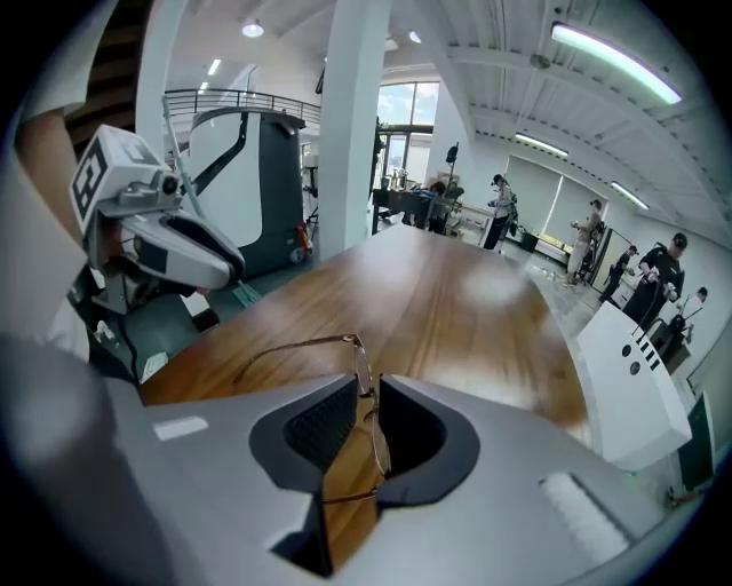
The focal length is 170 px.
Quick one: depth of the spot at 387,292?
Somewhere near 13.2 in.
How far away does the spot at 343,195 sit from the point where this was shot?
The camera is 33.6 in from the spot at 343,195.
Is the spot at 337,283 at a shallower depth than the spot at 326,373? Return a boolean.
false
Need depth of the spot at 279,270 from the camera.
Looks like 46.9 in.
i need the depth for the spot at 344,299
It's 12.1 in away.
